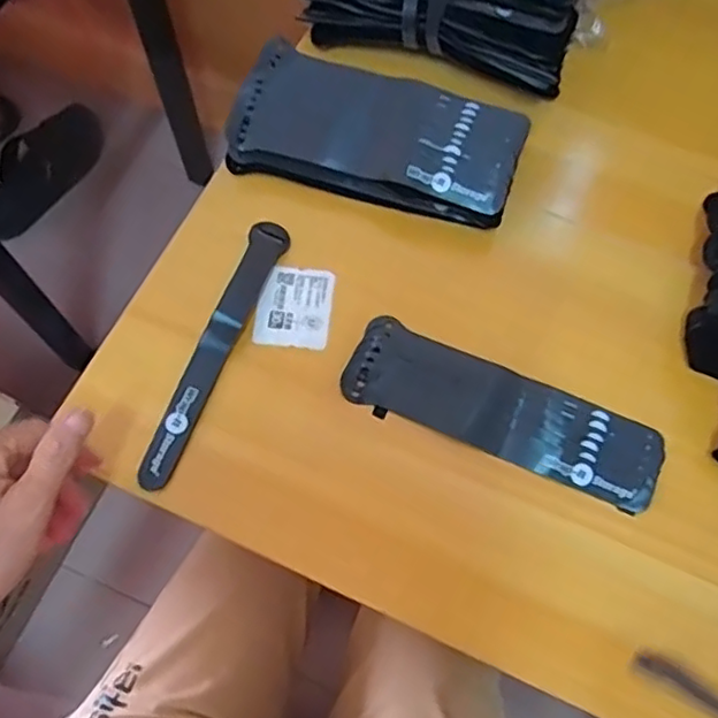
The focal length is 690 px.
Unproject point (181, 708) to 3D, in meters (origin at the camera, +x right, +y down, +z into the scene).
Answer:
(-0.116, 0.228, 0.454)

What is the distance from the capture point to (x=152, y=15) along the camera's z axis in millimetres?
816

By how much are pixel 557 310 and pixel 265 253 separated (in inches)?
8.13

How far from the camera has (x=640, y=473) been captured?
0.42m

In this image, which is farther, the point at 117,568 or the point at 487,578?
the point at 117,568

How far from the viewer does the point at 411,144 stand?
19.09 inches

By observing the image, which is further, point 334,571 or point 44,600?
point 44,600

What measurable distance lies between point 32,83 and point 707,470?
121.0 centimetres

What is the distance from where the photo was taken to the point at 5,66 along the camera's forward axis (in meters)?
1.16

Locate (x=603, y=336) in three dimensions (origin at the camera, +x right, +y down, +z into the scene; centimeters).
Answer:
(16.7, -1.5, 47.4)

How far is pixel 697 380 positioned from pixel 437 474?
18.6 centimetres

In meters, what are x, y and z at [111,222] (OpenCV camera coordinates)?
(-0.396, -0.218, 1.111)

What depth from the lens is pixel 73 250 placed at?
3.552ft

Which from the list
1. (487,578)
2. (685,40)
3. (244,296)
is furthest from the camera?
(685,40)

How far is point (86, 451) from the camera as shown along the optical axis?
38.2 cm

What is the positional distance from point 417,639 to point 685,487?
0.658 feet

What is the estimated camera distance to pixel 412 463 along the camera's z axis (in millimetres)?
439

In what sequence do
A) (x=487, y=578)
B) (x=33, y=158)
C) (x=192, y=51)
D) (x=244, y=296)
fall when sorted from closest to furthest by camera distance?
1. (x=487, y=578)
2. (x=244, y=296)
3. (x=192, y=51)
4. (x=33, y=158)

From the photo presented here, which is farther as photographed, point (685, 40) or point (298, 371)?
point (685, 40)

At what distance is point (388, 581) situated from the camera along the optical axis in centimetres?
42.9

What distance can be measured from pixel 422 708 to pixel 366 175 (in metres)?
0.36

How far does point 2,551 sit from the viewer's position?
12.49 inches

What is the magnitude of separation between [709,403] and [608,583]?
14.0 cm
